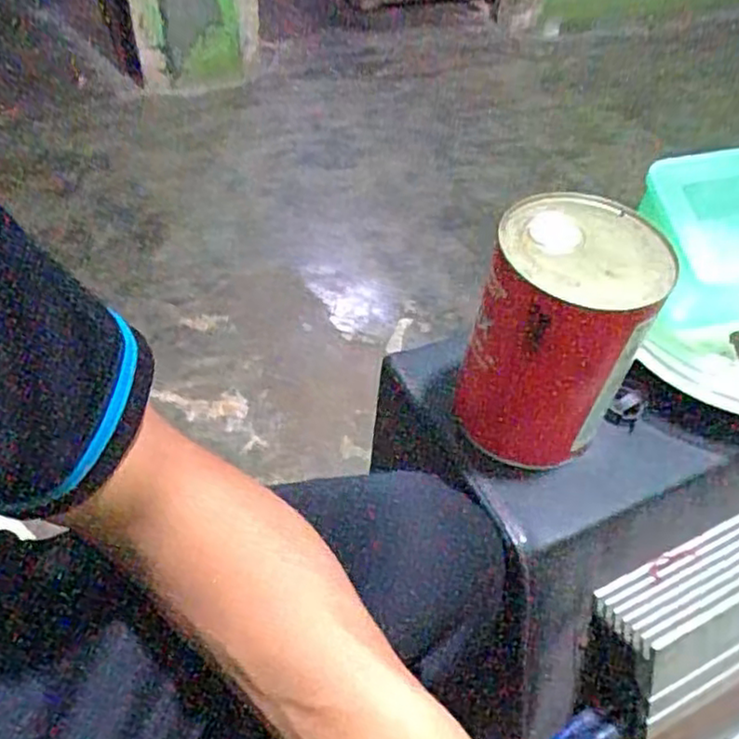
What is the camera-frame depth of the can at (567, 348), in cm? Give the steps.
Edges: (619, 202), (483, 452)
True size across the view: about 18.2 cm
Apparent size = sqrt((619 - 483)^2 + (452 - 202)^2) = 285 px
Focal length: about 690 px
Depth = focal length * true size / apparent size = 690 * 18.2 / 285 = 44.1 cm
